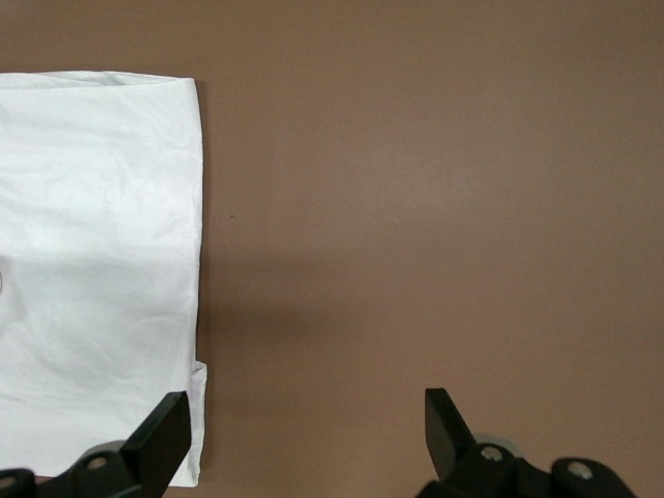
Operator: Let me know the depth of the spot at pixel (x=472, y=464).
Robot: 101 mm.
Operator: Let me know the depth of the cloth at (x=93, y=208).
Robot: 573 mm.
Operator: Let me know the depth of the spot at pixel (x=76, y=307).
Robot: 583 mm.
Operator: Let me know the depth of the spot at pixel (x=71, y=173).
Robot: 569 mm.
Operator: Let me know the depth of the spot at pixel (x=307, y=188).
Robot: 568 mm.
